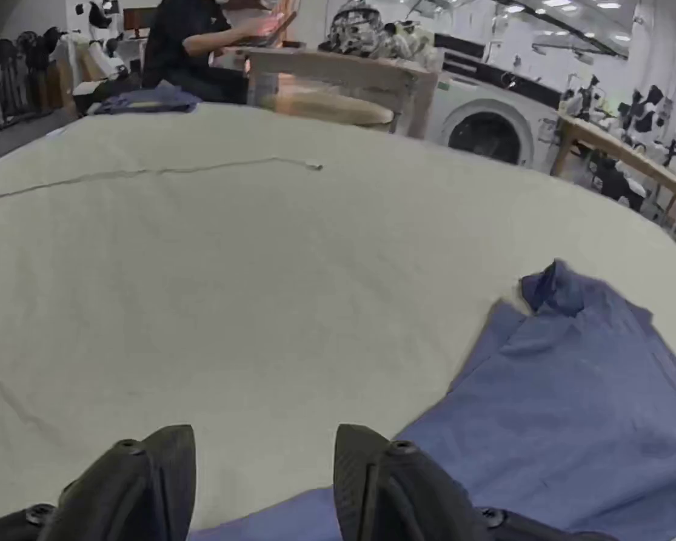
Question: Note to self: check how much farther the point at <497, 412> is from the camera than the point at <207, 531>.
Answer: 11.8 centimetres.

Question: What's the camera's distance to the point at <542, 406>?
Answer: 29.6 centimetres.

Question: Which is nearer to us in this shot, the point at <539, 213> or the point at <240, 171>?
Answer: The point at <240, 171>.

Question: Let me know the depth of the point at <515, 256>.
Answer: 50.1 centimetres.

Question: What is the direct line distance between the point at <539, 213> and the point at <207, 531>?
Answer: 78.4 centimetres.

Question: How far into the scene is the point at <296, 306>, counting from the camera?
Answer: 32.8 centimetres.

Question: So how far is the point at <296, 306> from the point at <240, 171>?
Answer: 31.3 centimetres.

